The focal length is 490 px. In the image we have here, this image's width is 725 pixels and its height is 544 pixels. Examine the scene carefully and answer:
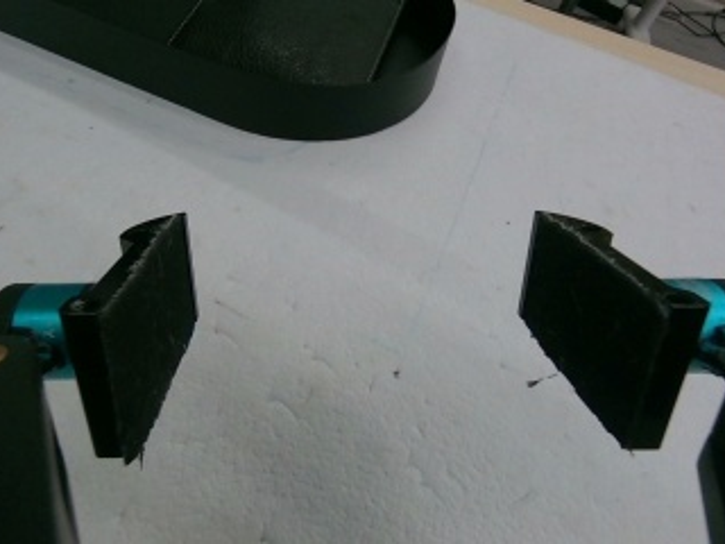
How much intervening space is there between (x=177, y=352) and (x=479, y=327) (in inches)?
4.52

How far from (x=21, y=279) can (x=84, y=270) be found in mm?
20

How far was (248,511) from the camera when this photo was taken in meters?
0.131

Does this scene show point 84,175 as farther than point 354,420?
Yes

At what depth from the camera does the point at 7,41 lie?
0.221 m

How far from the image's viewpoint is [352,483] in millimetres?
141

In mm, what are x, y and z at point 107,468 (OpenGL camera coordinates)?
(-70, -54, -130)

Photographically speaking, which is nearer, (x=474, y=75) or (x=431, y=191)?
(x=431, y=191)

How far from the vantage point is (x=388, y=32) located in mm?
270

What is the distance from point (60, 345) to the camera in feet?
0.243

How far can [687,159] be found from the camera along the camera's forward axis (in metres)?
0.263

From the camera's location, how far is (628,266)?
0.291ft

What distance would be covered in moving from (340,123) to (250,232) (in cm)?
6.7

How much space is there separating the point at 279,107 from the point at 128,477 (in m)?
0.149

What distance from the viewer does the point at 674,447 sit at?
168 mm

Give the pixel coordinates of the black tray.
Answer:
[293,78]

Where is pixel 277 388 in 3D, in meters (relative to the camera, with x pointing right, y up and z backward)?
(-0.027, -0.036, -0.152)

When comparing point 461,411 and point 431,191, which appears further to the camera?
point 431,191
